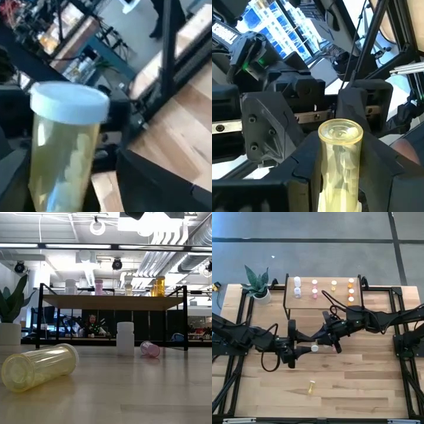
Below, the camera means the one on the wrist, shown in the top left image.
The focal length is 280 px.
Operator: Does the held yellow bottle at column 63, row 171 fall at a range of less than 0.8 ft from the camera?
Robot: yes
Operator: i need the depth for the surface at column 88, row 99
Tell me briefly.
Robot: About 0.3 ft from the camera.
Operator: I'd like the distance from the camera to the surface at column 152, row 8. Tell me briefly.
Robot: Approximately 10.0 ft.
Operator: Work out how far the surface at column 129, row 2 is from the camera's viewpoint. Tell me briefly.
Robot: The surface at column 129, row 2 sits about 11.3 ft away.
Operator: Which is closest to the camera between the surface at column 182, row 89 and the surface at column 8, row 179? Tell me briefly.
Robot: The surface at column 8, row 179 is in front.
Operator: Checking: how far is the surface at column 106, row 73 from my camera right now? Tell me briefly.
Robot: Looks like 8.5 ft.
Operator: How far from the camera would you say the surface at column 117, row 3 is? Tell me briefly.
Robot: 11.4 ft.
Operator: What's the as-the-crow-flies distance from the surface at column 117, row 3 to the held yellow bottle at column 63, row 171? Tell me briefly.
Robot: I'd say 11.8 ft.
